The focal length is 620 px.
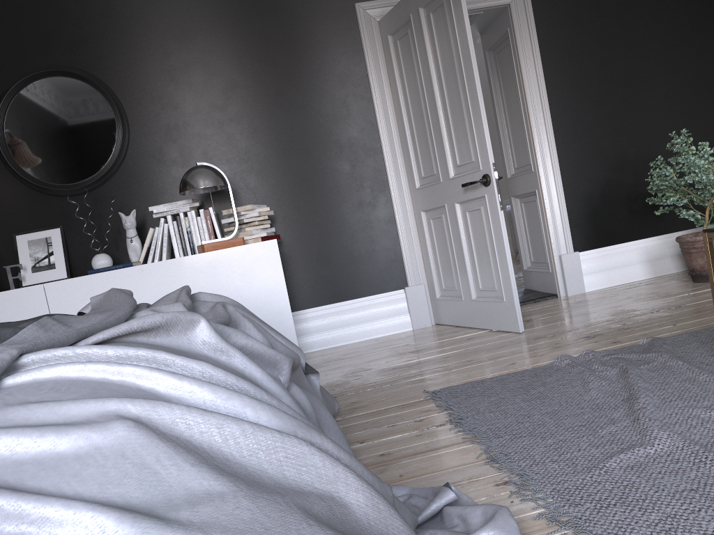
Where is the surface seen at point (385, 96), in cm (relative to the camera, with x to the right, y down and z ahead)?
(22, -141, 474)

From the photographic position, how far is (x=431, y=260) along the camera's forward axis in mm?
4741

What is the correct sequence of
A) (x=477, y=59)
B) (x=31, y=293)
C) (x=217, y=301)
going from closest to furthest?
1. (x=217, y=301)
2. (x=31, y=293)
3. (x=477, y=59)

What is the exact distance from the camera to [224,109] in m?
4.59

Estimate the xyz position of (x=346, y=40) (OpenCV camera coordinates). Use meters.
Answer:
(-0.08, -1.82, 4.70)

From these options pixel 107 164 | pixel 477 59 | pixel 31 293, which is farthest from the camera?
pixel 477 59

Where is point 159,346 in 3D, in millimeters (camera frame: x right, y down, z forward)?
(-478, 162, 1496)

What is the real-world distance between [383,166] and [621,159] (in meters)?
1.97

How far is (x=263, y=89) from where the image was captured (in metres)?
4.63

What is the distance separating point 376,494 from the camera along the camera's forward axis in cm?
112

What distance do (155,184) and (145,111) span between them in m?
0.54

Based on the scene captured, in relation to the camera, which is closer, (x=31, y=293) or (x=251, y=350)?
(x=251, y=350)

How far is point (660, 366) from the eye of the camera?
264cm

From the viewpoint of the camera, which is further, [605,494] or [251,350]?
[251,350]

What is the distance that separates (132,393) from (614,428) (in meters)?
1.63

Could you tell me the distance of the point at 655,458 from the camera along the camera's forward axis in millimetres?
1780

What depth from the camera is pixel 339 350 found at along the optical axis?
4574 millimetres

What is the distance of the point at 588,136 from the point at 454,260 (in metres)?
1.64

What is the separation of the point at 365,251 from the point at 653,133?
2.58 metres

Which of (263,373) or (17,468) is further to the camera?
(263,373)

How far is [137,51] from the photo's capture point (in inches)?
177

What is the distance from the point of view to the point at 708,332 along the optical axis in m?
3.03

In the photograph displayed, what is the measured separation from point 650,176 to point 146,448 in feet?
15.1
